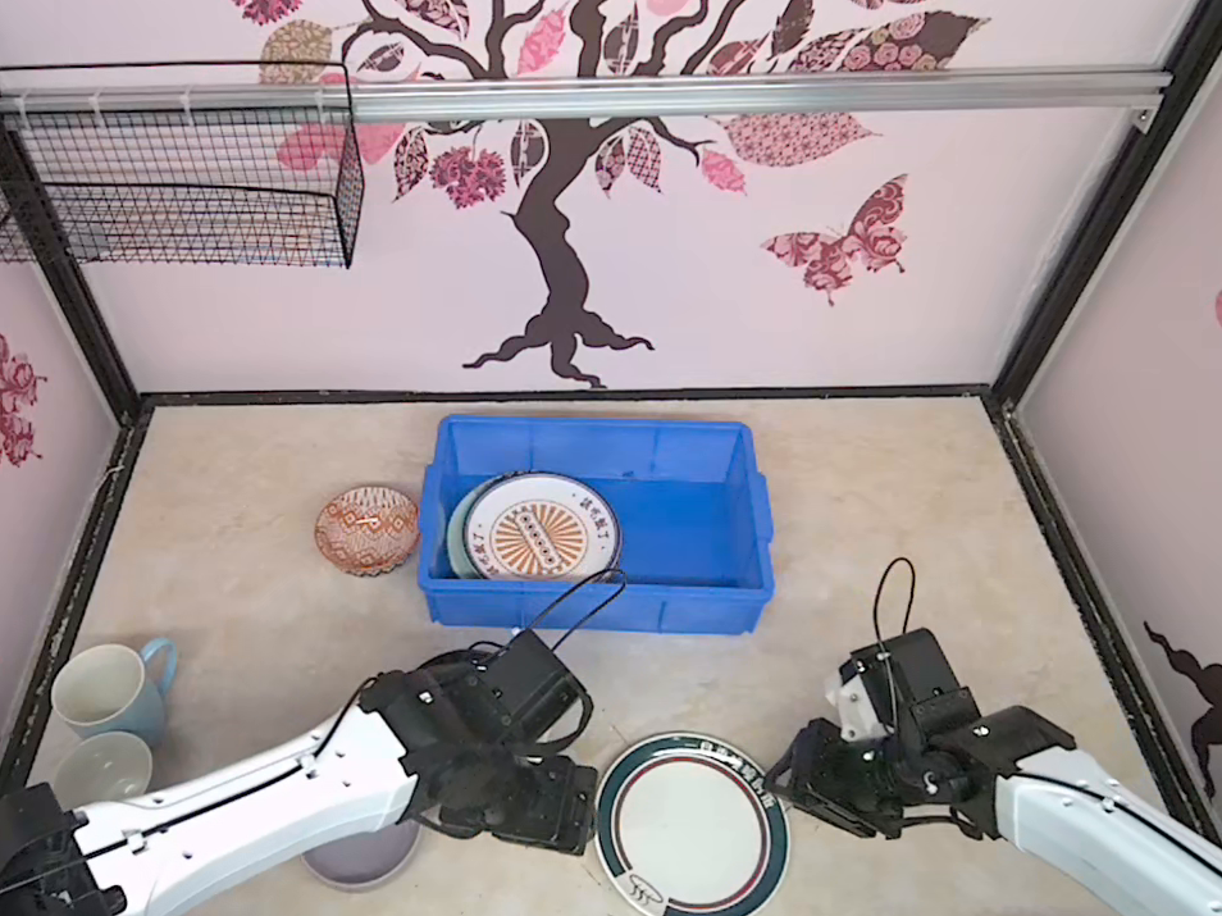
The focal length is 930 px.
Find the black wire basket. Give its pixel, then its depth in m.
(40, 187), 0.993 m
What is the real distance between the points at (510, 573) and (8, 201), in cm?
67.1
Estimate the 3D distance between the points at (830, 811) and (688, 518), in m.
0.399
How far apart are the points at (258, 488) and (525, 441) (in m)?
0.334
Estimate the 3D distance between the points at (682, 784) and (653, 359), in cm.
57.2
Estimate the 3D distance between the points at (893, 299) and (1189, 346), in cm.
35.9
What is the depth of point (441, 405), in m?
1.237
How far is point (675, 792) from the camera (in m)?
0.892
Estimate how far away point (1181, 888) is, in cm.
48.9
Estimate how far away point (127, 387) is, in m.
1.225
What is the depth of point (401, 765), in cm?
54.3
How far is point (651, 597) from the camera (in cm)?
95.2
